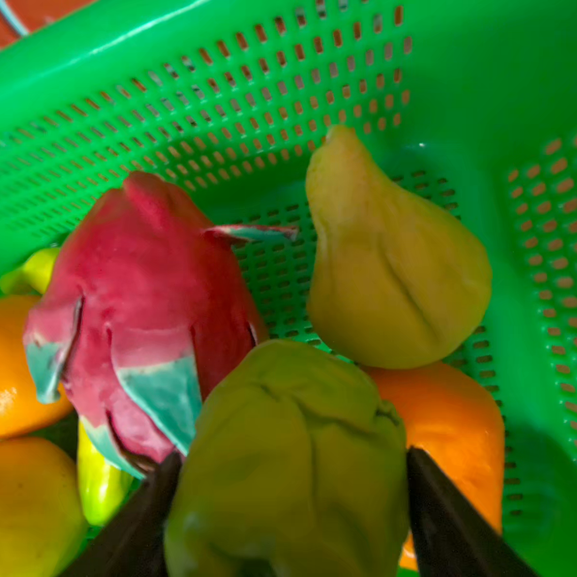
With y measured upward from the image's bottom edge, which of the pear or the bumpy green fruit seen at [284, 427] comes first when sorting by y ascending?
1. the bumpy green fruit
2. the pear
1

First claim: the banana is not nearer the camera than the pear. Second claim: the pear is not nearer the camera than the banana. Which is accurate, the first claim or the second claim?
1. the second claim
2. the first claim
2

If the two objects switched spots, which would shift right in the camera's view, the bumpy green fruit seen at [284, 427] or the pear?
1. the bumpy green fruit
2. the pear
1

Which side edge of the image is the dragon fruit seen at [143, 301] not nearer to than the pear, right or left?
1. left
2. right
2

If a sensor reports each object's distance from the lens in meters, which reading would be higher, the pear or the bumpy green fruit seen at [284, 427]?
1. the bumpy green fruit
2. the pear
2

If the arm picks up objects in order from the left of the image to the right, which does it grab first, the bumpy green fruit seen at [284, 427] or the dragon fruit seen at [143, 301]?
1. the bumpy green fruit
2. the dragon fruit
2

